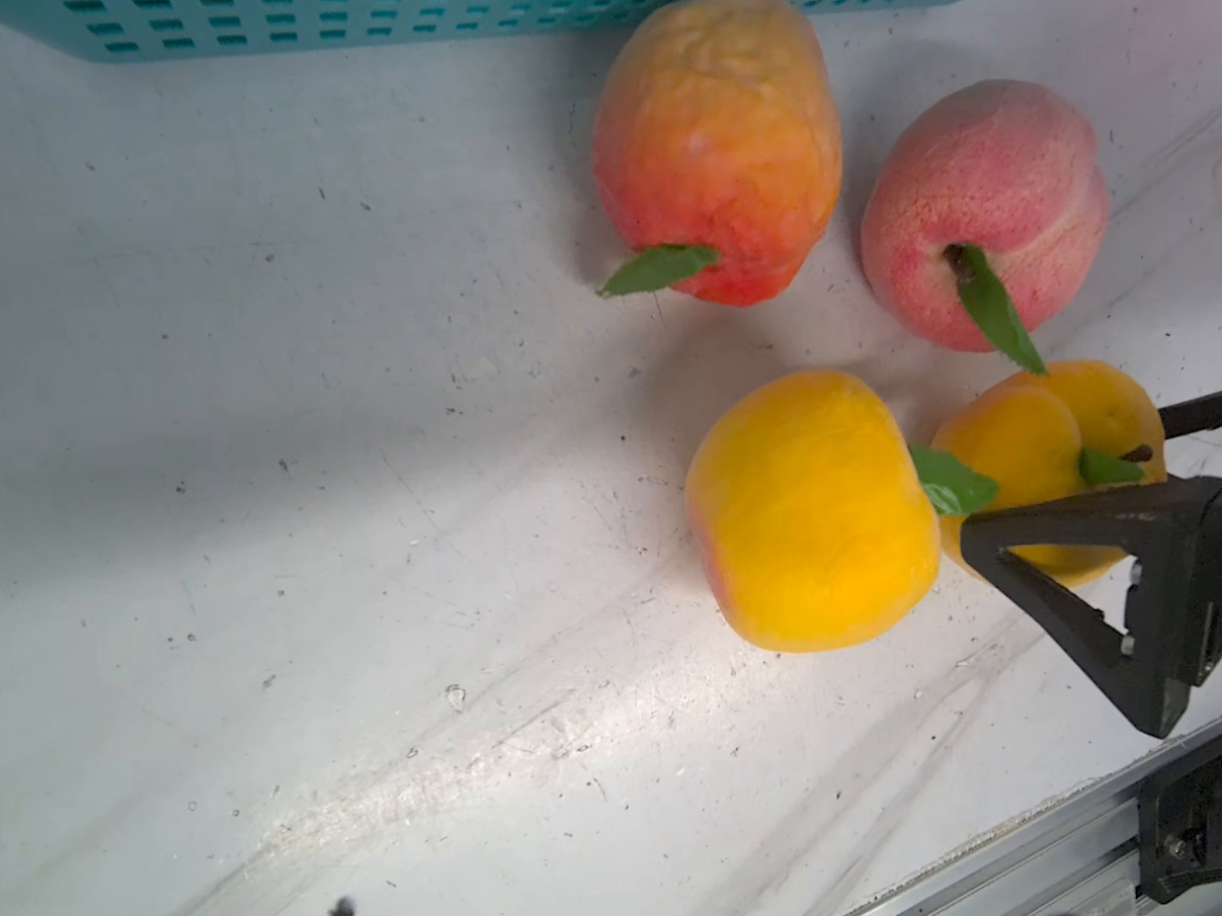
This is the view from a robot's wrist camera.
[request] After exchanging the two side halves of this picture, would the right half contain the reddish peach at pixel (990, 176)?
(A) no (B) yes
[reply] A
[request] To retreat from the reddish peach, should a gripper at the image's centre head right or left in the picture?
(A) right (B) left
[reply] B
